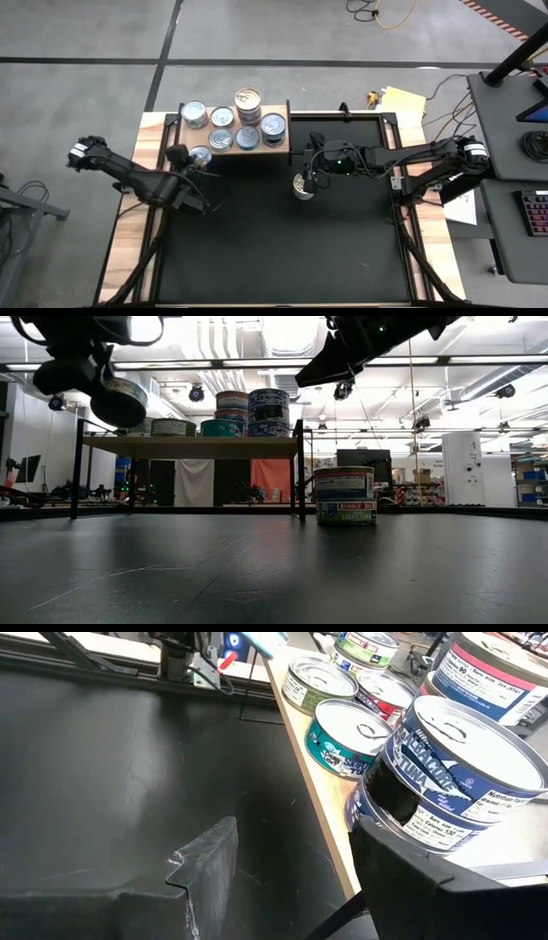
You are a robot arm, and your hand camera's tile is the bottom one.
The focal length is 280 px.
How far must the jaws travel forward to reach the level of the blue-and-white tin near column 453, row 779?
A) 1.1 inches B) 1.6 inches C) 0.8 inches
B

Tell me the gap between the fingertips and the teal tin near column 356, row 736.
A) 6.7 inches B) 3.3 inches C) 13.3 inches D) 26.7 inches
A

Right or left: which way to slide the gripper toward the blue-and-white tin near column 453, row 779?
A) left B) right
B

